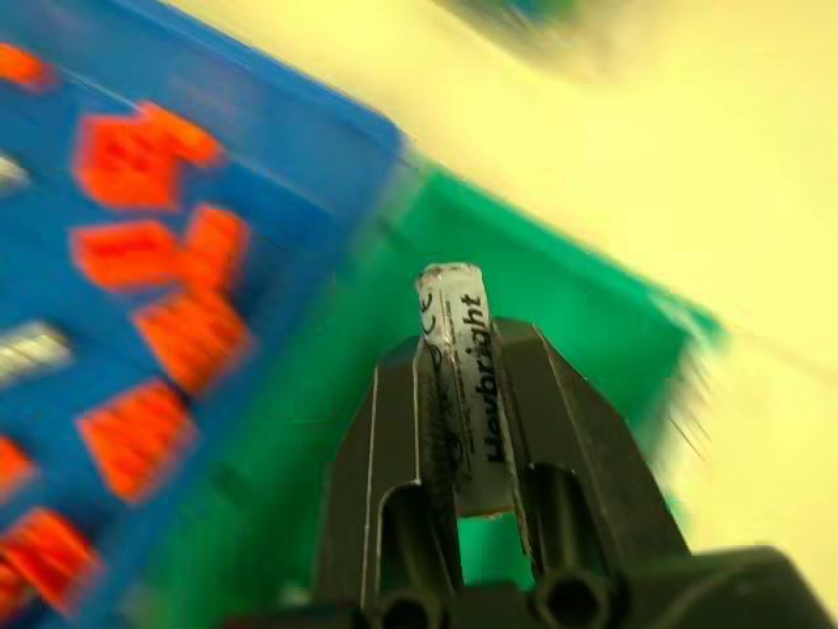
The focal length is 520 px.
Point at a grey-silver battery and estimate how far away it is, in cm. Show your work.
Pixel: (452, 294)
Edges: (448, 265), (485, 516)
Apparent span = √((485 − 448)² + (516 − 265)²) = 254 px
Actual span ≈ 4.6 cm
Depth = focal length × actual span ÷ apparent span = 520 × 4.6 ÷ 254 = 9.4 cm
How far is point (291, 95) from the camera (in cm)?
22.3
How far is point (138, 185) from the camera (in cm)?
21.0
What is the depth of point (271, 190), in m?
0.219
